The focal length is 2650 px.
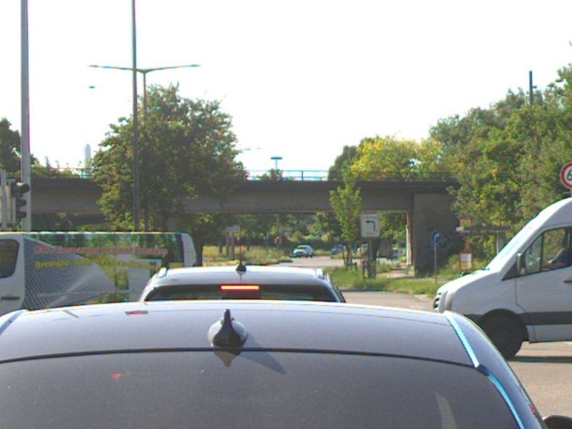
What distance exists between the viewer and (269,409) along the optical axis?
5.19m

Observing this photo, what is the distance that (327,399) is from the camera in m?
5.20

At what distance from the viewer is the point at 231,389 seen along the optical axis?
4760 millimetres

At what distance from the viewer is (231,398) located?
5.07 m

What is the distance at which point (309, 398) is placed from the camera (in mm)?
5121

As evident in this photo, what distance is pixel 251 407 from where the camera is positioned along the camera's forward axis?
5043mm

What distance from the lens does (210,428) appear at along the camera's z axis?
4.77 meters

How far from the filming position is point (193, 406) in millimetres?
4981

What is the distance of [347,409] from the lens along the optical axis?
523 cm
